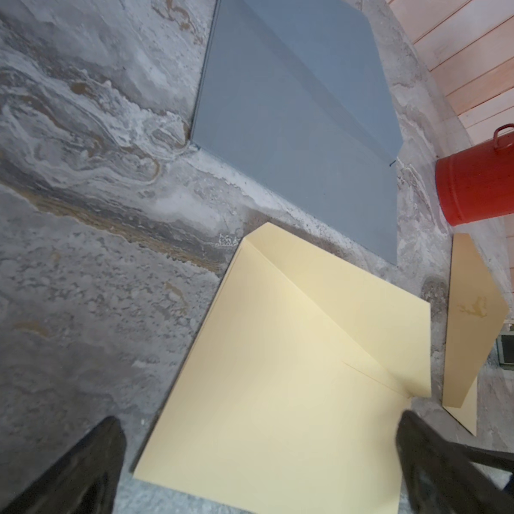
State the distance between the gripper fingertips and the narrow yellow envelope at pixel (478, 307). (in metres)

It's 0.345 m.

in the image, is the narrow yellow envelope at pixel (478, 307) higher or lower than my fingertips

In the image, the narrow yellow envelope at pixel (478, 307) appears higher than the fingertips.

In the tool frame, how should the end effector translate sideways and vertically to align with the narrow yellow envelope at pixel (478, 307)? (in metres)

Move the gripper 0.251 m to the right and 0.105 m down.

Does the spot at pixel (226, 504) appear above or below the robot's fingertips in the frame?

In the frame, the spot at pixel (226, 504) is below the robot's fingertips.

